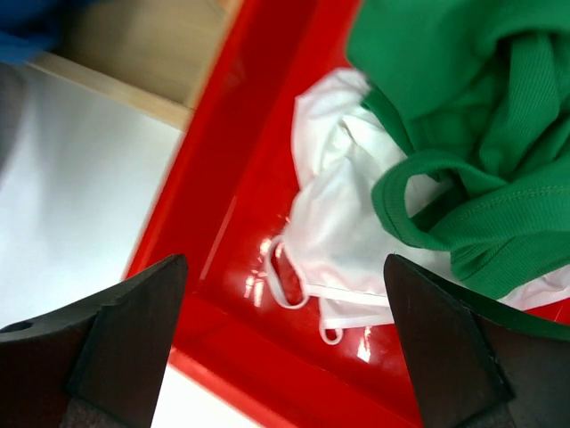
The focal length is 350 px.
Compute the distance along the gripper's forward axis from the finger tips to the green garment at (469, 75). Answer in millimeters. 105 mm
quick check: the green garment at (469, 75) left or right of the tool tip right
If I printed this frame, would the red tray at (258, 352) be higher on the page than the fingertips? no
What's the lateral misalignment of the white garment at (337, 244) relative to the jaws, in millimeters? right 36 mm
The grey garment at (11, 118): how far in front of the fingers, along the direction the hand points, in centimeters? 26.1 cm
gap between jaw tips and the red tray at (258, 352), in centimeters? 14.0 cm
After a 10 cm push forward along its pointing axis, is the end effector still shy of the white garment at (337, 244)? no
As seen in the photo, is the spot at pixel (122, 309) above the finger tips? no
